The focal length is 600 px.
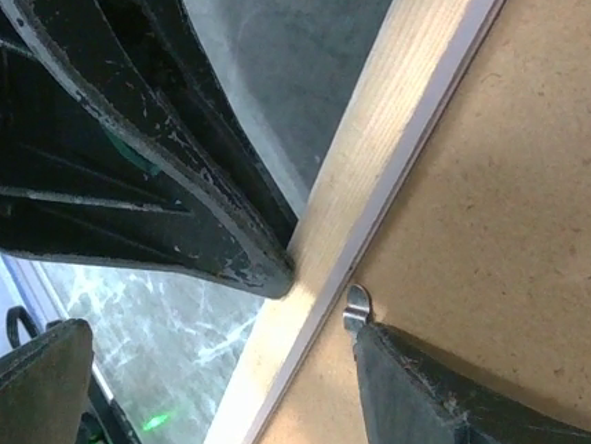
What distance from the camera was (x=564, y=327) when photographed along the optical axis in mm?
114

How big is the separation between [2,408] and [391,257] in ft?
0.294

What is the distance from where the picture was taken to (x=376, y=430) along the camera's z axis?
4.93 inches

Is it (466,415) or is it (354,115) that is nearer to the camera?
(466,415)

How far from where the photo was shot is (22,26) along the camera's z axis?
98mm

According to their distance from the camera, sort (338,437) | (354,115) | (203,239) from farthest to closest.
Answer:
(338,437)
(203,239)
(354,115)

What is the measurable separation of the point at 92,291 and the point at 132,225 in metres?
0.212

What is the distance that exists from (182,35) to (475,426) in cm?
10.1

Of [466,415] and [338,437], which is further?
[338,437]

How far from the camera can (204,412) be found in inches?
10.50

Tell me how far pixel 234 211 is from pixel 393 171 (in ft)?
0.123

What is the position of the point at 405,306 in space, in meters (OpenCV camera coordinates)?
(0.026, 0.020, 0.143)

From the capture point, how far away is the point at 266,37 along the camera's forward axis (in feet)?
0.580

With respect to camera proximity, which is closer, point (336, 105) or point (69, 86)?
point (69, 86)

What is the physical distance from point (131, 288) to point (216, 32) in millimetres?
152

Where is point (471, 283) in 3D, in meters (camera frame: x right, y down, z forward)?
(0.037, 0.013, 0.128)

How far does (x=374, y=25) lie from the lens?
5.74 inches

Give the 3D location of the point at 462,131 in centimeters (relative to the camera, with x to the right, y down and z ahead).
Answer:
(3.3, -1.8, 12.2)

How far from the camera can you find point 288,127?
0.584 feet

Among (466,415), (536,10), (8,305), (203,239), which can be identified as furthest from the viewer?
(8,305)

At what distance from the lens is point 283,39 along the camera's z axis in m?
0.171

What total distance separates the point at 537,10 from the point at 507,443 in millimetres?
72

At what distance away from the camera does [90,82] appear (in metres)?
0.110
